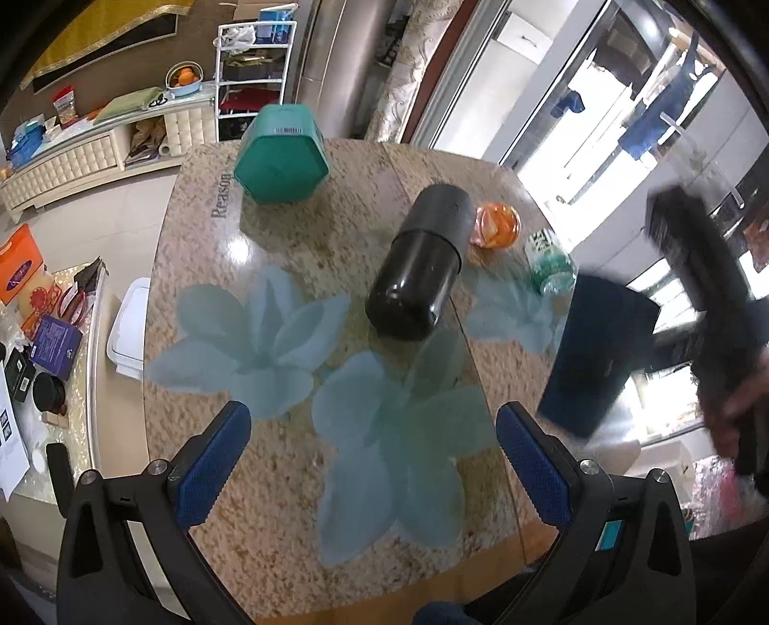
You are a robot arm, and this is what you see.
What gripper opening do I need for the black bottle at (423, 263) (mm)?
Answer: 68 millimetres
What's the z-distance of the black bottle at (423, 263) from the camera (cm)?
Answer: 25.4 centimetres
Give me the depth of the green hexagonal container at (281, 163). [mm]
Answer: 277 millimetres
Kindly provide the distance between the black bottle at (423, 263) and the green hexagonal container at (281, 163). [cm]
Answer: 18.9 centimetres
